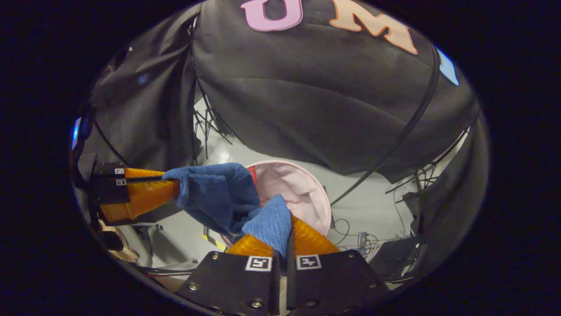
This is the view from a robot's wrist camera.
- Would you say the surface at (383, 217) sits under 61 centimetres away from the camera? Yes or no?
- No.
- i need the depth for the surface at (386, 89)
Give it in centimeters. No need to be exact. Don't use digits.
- Thirty-four centimetres.
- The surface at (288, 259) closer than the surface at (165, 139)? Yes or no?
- Yes.
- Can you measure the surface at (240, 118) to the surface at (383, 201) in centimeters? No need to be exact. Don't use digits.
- One hundred twenty-nine centimetres.
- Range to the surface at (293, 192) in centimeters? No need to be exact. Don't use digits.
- Sixty-two centimetres.
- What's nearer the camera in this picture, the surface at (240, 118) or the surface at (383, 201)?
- The surface at (240, 118).
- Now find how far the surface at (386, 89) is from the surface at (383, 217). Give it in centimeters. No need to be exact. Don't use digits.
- One hundred seven centimetres.
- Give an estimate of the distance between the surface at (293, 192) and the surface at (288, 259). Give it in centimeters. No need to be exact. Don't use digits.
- Fifty-seven centimetres.
